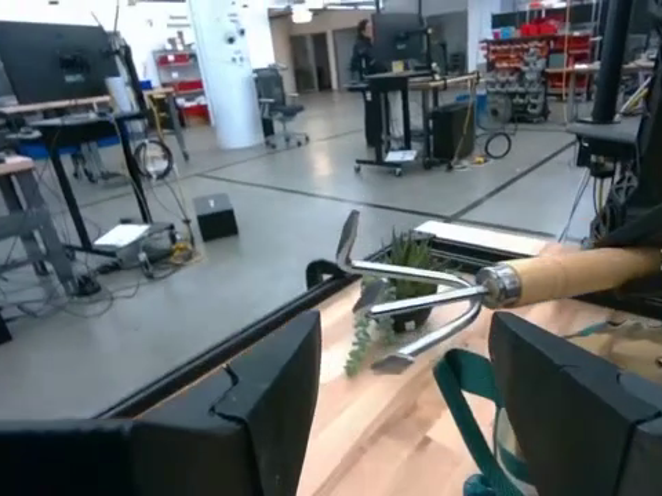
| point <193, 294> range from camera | 263cm |
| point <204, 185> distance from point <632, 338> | 453cm |
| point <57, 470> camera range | 4cm |
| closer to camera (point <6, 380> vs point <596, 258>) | point <596, 258> |
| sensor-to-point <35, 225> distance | 264cm |
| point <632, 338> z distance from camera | 31cm |
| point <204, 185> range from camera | 455cm |
